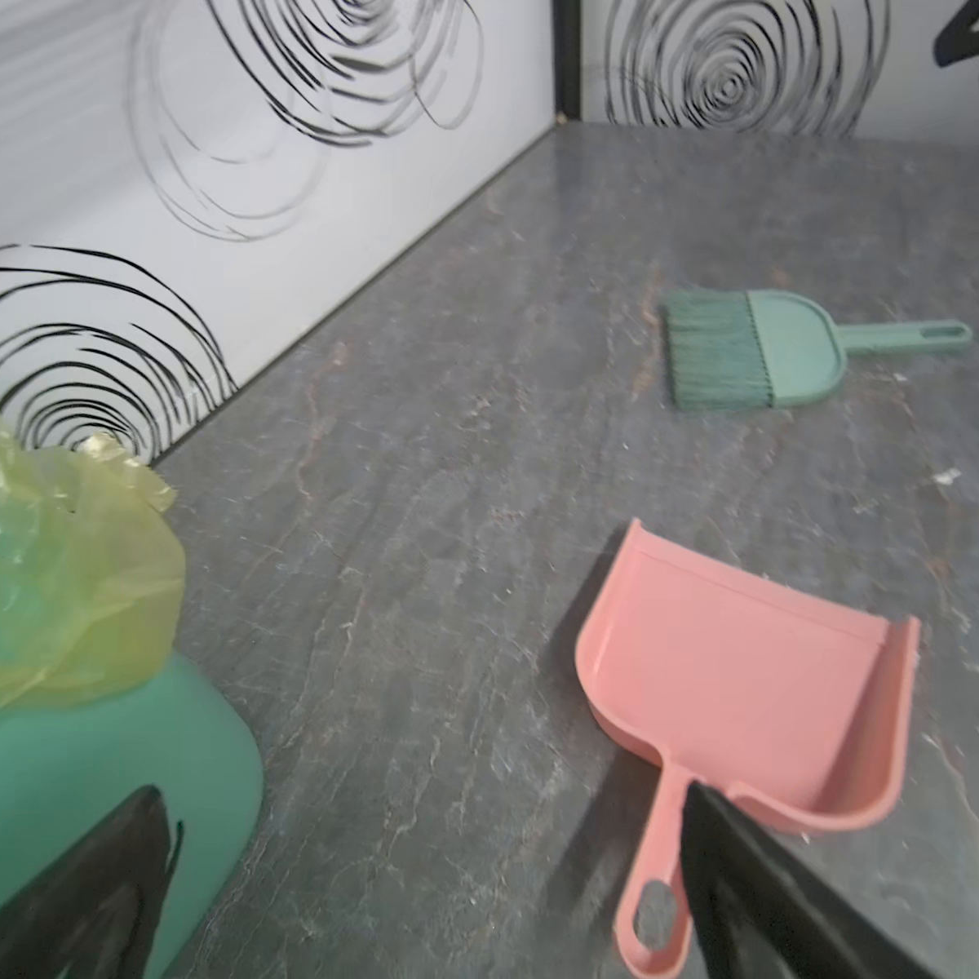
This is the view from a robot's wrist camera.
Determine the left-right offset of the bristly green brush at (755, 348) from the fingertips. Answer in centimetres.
Looks like 26.0 centimeters right.
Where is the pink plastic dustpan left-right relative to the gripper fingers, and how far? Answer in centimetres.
For the pink plastic dustpan: 16.9 centimeters right.
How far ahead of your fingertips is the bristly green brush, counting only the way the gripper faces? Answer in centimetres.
The bristly green brush: 36.1 centimeters.
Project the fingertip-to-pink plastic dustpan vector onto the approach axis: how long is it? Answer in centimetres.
Around 15.2 centimeters forward.
